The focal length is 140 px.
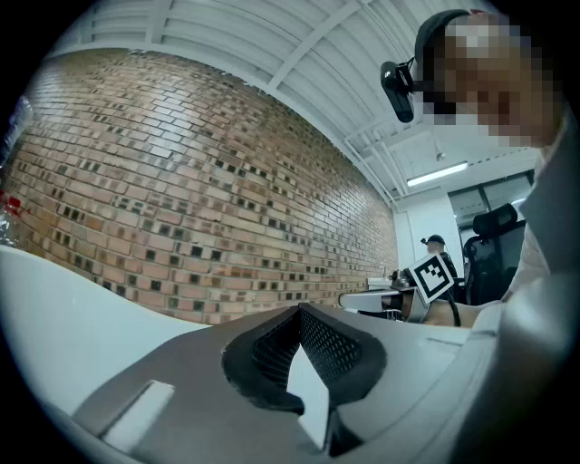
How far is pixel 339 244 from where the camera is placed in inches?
47.98

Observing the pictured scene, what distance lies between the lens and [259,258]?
74.2 centimetres

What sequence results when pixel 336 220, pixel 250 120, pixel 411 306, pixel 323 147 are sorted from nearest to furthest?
pixel 411 306
pixel 250 120
pixel 336 220
pixel 323 147

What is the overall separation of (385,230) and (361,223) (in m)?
1.031

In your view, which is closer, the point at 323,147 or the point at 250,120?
the point at 250,120

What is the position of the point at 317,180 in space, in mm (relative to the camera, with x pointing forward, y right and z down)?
(1202, 237, -493)

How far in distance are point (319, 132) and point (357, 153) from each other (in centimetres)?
70.4

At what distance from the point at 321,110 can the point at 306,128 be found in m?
0.561

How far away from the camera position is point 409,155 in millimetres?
1781

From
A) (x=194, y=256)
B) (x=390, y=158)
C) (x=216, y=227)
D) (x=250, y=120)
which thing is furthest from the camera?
(x=390, y=158)

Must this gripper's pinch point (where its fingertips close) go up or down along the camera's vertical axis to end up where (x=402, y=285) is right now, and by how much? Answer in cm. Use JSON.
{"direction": "down", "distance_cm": 3.7}

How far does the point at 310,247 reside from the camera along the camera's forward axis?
3.245 feet

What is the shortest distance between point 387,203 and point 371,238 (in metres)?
1.667

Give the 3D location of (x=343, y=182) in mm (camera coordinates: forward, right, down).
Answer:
(1522, 621, -618)

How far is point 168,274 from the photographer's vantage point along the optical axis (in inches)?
18.36

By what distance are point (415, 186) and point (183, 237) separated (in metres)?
3.854

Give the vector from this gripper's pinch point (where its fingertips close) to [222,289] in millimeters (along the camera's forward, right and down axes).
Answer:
(487, -342, 214)

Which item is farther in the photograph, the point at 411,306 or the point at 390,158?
the point at 390,158

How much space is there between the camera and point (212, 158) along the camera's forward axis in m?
0.664

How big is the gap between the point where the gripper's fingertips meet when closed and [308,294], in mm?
878

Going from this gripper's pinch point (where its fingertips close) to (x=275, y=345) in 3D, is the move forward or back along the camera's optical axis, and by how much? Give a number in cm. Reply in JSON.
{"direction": "back", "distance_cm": 3.8}

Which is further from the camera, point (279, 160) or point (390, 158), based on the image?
point (390, 158)

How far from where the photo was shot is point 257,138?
87.8cm

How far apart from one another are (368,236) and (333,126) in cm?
162.7

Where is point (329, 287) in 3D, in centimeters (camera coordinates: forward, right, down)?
(103.7, 30.1, 42.8)

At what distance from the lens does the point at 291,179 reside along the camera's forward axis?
1.001 m

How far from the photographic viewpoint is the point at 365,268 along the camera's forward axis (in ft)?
4.792
